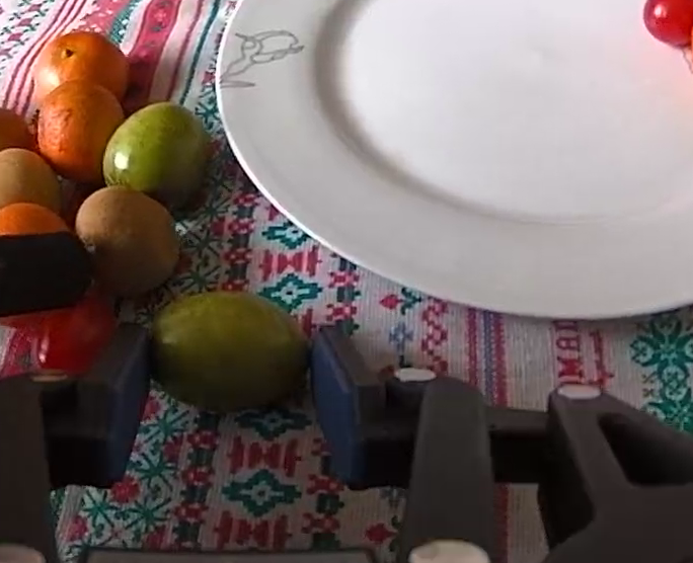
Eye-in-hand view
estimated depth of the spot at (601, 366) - 6.7 inches
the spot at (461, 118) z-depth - 8.5 inches
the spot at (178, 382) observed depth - 5.8 inches
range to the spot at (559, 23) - 9.4 inches
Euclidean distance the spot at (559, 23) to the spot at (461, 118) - 2.3 inches
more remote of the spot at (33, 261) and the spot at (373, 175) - the spot at (373, 175)
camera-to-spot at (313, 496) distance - 6.3 inches
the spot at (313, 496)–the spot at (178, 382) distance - 1.6 inches
